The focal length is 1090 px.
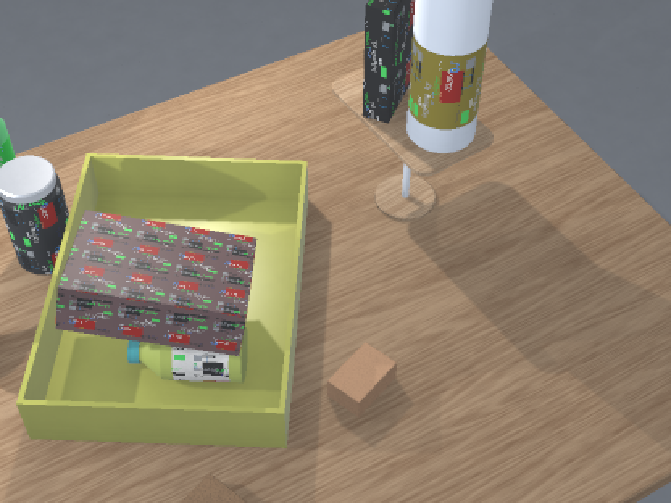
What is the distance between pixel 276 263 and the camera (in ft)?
4.795

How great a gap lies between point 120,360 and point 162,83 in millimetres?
1451

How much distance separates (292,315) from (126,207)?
0.348 meters

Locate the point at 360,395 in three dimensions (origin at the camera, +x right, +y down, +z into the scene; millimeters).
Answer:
(30, 170, 1290)

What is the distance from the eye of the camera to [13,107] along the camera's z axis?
2.636m

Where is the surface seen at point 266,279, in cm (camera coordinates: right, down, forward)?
(-9.0, 3.7, 144.3)

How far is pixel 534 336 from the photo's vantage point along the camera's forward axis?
1387 millimetres

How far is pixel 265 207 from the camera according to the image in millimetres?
1528

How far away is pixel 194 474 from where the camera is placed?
1261 millimetres

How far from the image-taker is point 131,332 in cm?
125.8

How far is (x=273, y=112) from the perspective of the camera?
1.660 metres

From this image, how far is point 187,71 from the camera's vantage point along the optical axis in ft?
8.933

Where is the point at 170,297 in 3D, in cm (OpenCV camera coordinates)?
(-18.6, 5.2, 124.1)

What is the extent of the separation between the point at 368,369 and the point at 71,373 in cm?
36.3

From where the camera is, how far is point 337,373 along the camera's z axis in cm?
131.1

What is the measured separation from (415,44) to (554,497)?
0.545 meters
